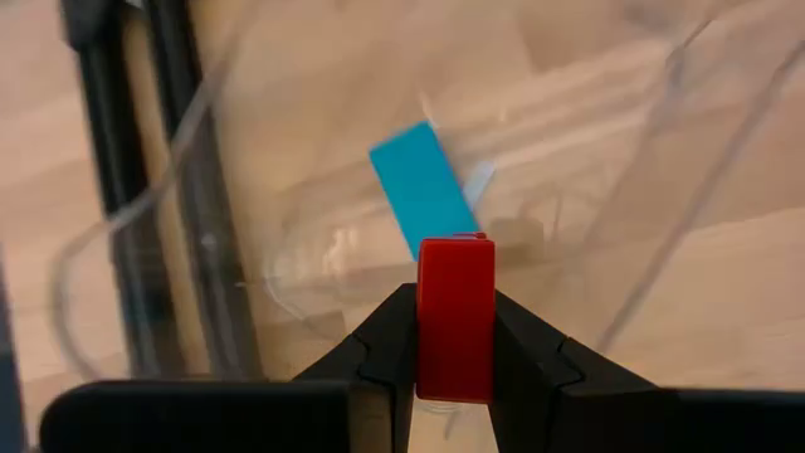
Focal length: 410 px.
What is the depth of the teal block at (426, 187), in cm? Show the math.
Actual span ≈ 3.6 cm
Endpoints: (390, 204), (454, 174)
Apparent span = √((454 - 390)² + (204 - 174)²) = 71 px
Depth = focal length · actual span / apparent span = 410 · 3.6 / 71 = 20.8 cm
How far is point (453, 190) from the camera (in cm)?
20.1
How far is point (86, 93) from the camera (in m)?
0.259
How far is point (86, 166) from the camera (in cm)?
26.8
